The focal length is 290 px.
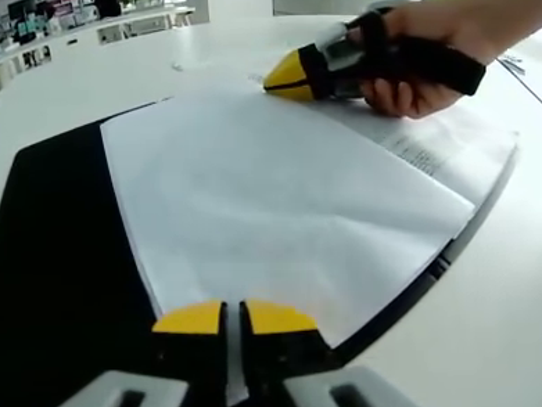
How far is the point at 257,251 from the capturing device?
5.88 inches

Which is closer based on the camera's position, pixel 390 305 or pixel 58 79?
pixel 390 305

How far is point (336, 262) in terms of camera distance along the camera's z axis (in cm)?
14.2

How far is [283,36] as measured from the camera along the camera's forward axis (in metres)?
0.612

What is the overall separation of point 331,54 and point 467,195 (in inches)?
6.45

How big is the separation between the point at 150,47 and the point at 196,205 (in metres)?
0.613

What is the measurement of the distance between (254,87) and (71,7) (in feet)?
16.464

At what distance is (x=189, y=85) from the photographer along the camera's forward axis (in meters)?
0.353

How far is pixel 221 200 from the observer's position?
0.585ft

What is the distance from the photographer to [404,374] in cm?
10.2

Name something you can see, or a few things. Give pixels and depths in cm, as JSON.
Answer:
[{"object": "blank page", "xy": [271, 184], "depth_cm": 18.6}]

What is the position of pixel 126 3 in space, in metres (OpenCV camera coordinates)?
(-2.232, -3.178, 3.424)

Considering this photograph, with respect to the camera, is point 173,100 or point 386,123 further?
point 173,100

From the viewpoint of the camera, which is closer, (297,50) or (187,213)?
(187,213)

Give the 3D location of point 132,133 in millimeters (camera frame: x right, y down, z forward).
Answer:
(-131, -65, 250)

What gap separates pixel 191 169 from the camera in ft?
0.667

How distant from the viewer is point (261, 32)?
2.207 feet

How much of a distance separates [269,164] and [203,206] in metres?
0.058
